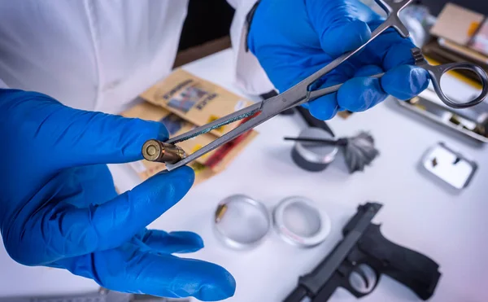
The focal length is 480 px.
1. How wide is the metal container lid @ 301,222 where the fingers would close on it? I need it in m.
0.068 metres.
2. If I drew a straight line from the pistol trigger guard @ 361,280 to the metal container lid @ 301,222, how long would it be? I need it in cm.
9.2 centimetres.
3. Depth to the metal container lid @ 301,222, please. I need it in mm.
560 millimetres.
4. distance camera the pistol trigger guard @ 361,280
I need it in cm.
54.0 centimetres.
